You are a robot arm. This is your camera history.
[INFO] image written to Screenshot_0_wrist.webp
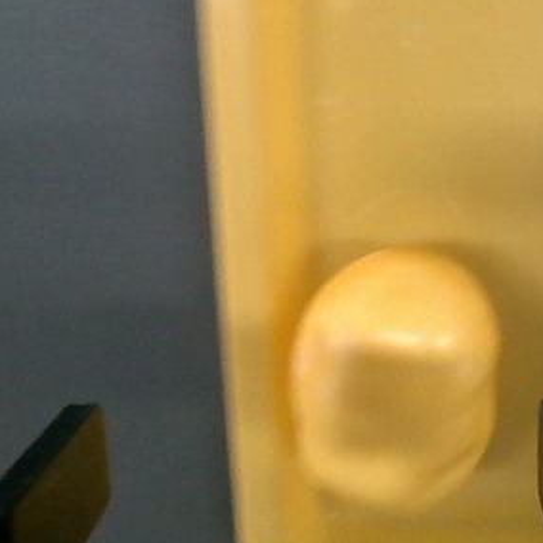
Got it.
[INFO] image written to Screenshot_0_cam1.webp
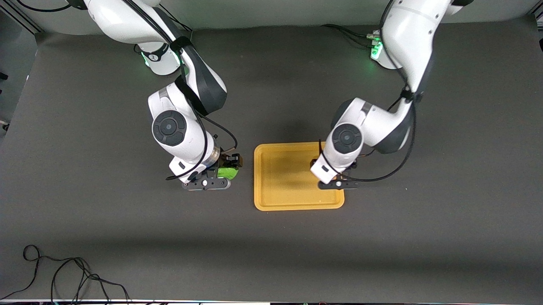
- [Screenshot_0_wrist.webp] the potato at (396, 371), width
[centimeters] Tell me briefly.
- My estimate is 6.2 cm.
